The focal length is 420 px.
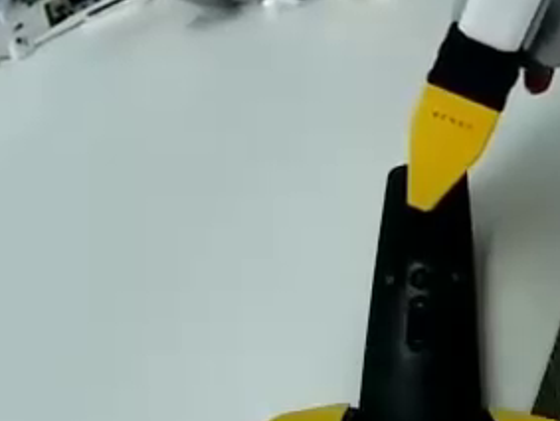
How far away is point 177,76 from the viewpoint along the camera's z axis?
366 mm

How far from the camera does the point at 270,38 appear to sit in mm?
383

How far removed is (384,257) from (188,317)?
0.09 m

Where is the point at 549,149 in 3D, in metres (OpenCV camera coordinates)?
(0.142, -0.034, 0.188)

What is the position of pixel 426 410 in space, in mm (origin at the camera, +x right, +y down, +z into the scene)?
(36, 55, 99)

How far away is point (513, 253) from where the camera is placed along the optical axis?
151 millimetres

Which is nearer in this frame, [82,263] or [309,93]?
[82,263]

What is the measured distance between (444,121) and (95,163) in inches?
10.05

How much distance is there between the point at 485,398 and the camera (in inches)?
4.52

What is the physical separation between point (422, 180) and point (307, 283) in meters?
0.06

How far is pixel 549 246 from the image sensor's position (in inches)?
5.81

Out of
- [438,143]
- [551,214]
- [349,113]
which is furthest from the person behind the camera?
[349,113]

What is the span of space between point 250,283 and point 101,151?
0.19 metres

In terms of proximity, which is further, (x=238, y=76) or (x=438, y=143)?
(x=238, y=76)

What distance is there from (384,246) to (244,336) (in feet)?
0.22

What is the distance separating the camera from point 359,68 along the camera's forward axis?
29.7cm

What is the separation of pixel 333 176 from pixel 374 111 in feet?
0.21

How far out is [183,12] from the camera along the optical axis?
0.55 meters

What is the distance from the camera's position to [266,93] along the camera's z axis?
0.30 m

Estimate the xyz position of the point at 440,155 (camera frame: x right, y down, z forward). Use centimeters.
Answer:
(5.3, -1.9, 13.2)

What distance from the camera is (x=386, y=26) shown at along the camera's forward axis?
0.35 meters

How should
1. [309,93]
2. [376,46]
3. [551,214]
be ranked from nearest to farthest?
[551,214] < [309,93] < [376,46]

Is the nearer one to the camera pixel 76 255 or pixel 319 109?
pixel 76 255
